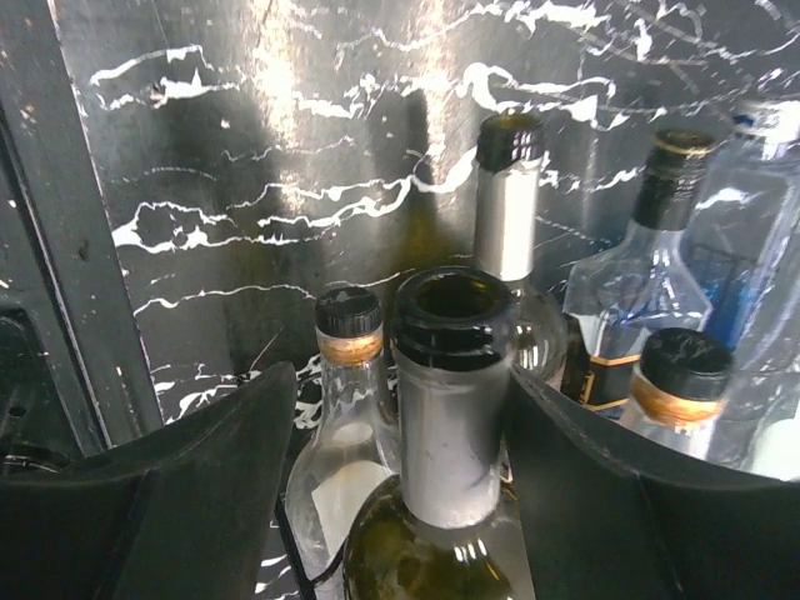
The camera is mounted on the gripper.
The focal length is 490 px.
Dragging both straight at the camera, does the black cap at x=684, y=363 reach it before the blue bottle at x=745, y=211?
yes
Is `depth(the blue bottle at x=745, y=211) - depth(the black cap at x=684, y=363)` negative or positive?
positive
Reading the image from its top edge downward, does the black cap at x=684, y=363 come after the blue bottle at x=745, y=211?
yes
